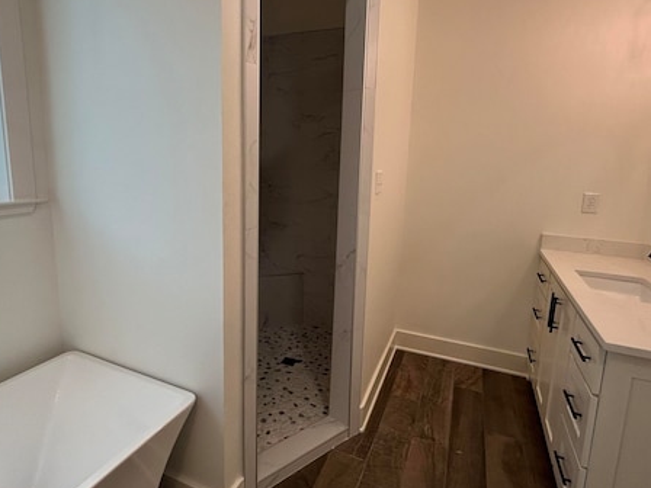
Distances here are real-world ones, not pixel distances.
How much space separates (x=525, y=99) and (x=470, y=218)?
2.56 ft

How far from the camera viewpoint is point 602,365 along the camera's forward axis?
1.26 meters

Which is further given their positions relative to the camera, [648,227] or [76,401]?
[648,227]

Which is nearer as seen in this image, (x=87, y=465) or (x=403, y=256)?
(x=87, y=465)

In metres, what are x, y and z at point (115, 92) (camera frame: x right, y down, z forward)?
(-0.74, -0.54, 1.21)

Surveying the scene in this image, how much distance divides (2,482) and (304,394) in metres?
1.37

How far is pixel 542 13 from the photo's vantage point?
210 cm

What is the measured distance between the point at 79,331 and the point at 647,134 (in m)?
3.01

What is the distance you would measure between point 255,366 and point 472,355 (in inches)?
69.7

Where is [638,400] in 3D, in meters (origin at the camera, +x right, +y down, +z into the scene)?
(0.96, 0.47, 1.24)

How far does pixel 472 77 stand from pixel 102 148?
2.12 m

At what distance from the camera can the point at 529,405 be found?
7.44 ft

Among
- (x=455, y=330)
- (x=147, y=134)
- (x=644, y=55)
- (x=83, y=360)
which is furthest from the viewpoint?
(x=455, y=330)

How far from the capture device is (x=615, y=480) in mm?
1324

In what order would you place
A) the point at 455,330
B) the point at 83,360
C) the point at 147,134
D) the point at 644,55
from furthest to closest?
the point at 455,330 → the point at 644,55 → the point at 83,360 → the point at 147,134

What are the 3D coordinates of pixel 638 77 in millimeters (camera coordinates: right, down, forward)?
(1675, -908, 2025)

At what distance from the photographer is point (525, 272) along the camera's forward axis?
2.42 meters

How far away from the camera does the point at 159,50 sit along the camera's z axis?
1106 millimetres

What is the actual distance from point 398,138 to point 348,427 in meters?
1.61

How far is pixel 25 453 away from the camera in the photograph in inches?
49.5

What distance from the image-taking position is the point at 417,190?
2546 mm

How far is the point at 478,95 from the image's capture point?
90.0 inches

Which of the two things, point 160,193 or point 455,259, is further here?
point 455,259
